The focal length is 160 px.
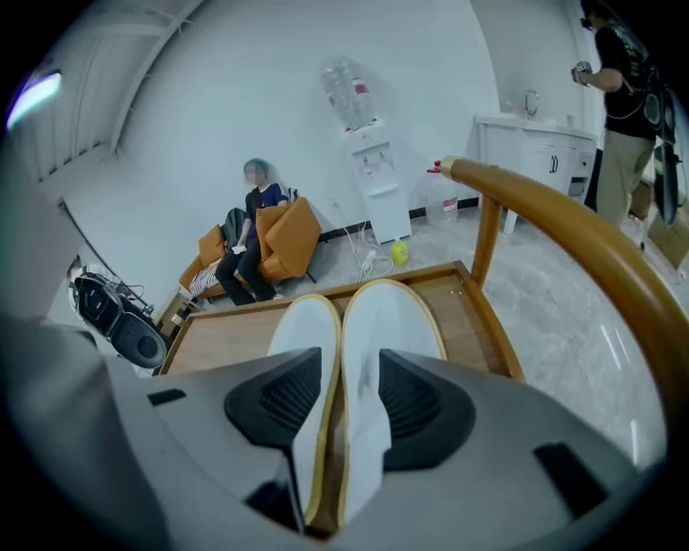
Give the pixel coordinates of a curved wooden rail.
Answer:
(560, 226)

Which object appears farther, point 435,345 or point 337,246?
point 337,246

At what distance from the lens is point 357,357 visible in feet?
0.522

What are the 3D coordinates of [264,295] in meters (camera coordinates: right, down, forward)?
(-0.686, 0.179, 1.206)

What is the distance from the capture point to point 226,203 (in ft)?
4.708

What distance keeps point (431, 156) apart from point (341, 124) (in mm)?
707

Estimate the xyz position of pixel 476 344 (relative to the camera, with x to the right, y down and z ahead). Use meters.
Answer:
(0.129, 0.073, 0.132)

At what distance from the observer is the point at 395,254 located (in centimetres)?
108.3

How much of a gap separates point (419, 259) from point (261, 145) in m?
1.573

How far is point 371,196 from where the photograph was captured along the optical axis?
105.0cm

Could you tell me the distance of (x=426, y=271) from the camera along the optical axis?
0.203 m

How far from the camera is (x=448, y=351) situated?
0.141m

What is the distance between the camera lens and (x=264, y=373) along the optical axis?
0.056m

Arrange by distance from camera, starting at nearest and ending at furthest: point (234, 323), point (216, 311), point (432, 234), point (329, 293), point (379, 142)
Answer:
point (329, 293) < point (234, 323) < point (216, 311) < point (379, 142) < point (432, 234)

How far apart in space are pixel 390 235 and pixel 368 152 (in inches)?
25.12

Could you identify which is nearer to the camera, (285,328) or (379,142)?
(285,328)

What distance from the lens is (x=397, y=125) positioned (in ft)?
2.923

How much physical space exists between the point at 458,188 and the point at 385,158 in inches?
30.22
